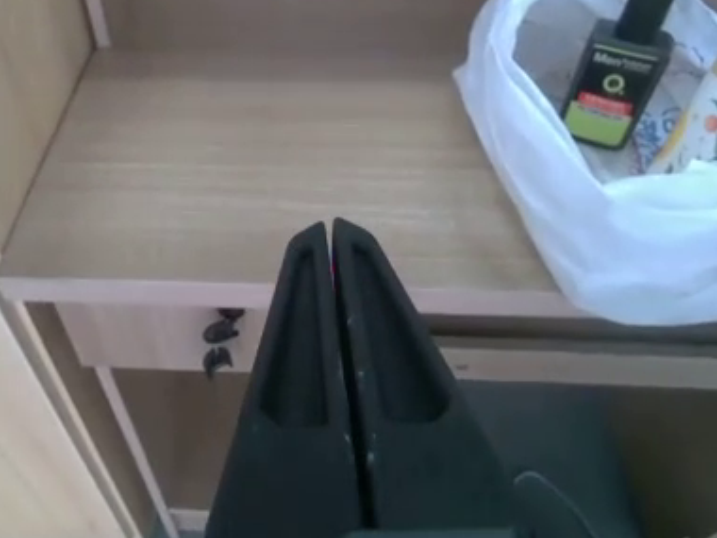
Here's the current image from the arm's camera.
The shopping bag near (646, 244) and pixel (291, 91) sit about 12.4 in from each other.
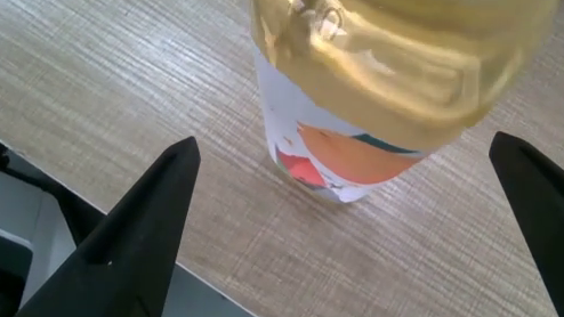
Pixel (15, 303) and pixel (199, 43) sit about 27.9 in from each other.
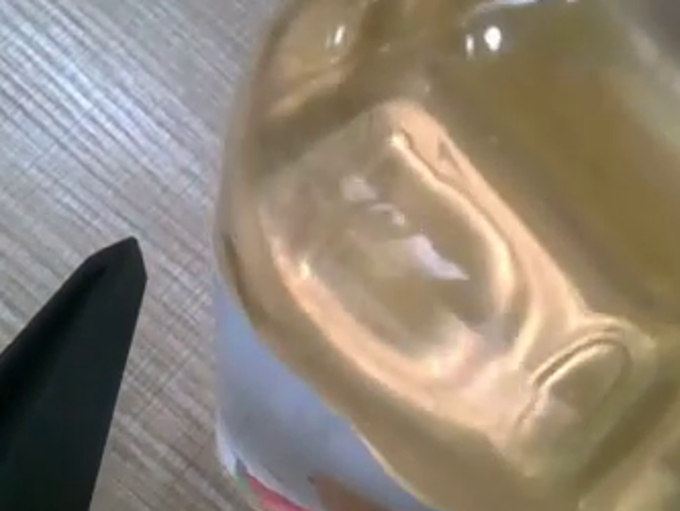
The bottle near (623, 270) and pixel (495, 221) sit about 1.6 in from each other.
